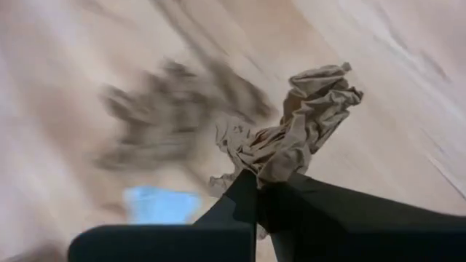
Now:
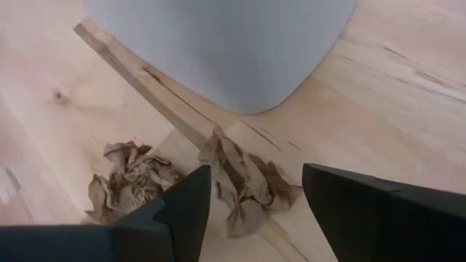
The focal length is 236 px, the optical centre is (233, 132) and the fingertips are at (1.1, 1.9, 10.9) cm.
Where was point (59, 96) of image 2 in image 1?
[89, 3]
